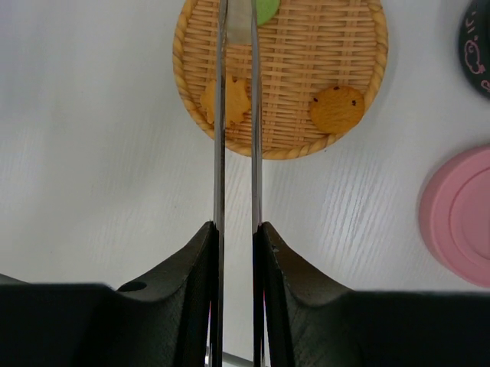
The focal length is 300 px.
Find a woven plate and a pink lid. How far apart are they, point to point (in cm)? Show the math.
Woven plate: pixel (318, 43), depth ≈ 25.3 cm
Pink lid: pixel (455, 204), depth ≈ 24.5 cm
Difference in the image plane ≈ 17.6 cm
Depth difference = 25.3 - 24.5 = 0.8 cm
Total distance = √(difference in the image plane² + depth difference²) = √(17.6² + 0.8²) = 17.6 cm
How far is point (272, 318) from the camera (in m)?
0.09
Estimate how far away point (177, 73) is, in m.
0.26
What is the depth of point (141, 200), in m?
0.30
